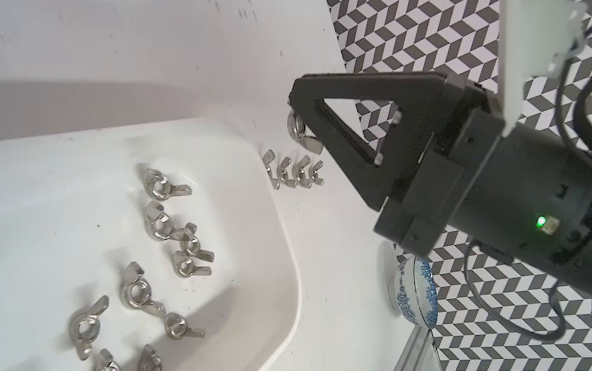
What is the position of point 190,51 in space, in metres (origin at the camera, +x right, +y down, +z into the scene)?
(-0.098, -0.113, 0.343)

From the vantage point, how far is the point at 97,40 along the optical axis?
0.867 ft

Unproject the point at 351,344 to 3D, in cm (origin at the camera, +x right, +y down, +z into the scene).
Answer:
(7.0, 19.2, 46.5)

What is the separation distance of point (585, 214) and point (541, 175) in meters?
0.024

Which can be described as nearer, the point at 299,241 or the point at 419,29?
the point at 299,241

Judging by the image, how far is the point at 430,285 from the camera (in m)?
0.624

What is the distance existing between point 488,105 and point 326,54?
458 millimetres

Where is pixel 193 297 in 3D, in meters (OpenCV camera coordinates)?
(-0.079, 0.081, 0.272)

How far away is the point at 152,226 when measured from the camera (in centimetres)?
25.2

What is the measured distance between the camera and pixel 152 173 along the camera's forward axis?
259 millimetres

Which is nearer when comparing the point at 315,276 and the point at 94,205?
the point at 94,205

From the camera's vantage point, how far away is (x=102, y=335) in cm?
20.7

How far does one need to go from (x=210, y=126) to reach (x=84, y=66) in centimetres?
9.7

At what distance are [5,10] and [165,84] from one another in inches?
4.53

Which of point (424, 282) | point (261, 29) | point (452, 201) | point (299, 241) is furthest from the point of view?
point (424, 282)

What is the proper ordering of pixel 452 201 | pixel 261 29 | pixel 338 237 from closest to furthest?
pixel 452 201
pixel 261 29
pixel 338 237

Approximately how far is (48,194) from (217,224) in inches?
5.20

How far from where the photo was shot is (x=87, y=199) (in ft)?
0.725

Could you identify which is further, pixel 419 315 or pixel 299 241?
pixel 419 315

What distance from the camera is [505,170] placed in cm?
18.1

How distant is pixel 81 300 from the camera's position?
20.3 centimetres

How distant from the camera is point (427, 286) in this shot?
609 millimetres

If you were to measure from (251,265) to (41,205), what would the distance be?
6.36 inches
